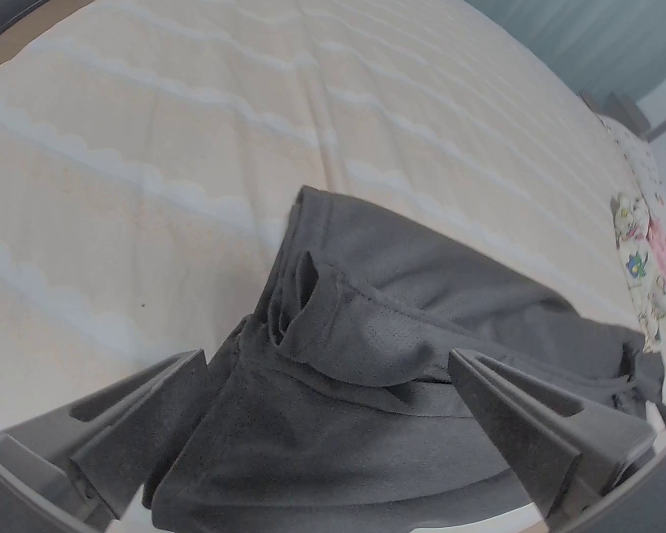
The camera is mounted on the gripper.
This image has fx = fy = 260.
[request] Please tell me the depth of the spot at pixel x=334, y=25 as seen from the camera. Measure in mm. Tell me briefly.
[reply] The depth of the spot at pixel x=334, y=25 is 224 millimeters.
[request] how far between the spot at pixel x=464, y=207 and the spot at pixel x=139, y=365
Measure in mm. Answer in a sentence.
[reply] The spot at pixel x=464, y=207 and the spot at pixel x=139, y=365 are 232 millimeters apart.
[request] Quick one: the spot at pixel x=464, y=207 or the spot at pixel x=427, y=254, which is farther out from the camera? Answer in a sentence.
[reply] Of the spot at pixel x=427, y=254 and the spot at pixel x=464, y=207, the camera is farther from the spot at pixel x=464, y=207.
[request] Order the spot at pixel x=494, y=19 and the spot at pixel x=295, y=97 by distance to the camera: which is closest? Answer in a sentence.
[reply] The nearer to the camera, of the spot at pixel x=494, y=19 and the spot at pixel x=295, y=97, is the spot at pixel x=295, y=97.
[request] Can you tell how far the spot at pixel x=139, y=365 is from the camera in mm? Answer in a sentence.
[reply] The spot at pixel x=139, y=365 is at a depth of 95 millimeters.
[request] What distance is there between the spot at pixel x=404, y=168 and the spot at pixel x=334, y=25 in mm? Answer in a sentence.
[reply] distance from the spot at pixel x=404, y=168 to the spot at pixel x=334, y=25 is roughly 209 millimeters
